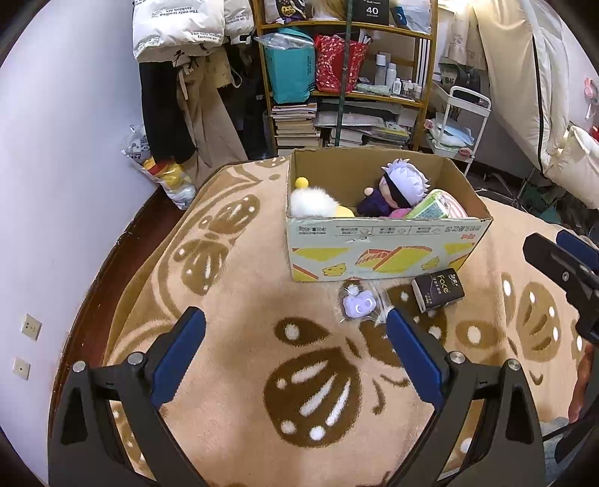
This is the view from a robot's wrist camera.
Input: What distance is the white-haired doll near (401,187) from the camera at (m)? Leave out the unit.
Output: 0.285
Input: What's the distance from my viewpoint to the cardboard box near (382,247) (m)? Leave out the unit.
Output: 0.233
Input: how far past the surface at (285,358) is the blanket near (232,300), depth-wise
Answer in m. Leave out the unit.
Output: 0.050
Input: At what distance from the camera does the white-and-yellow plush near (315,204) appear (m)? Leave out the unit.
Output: 0.247
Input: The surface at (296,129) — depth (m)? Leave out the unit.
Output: 0.940
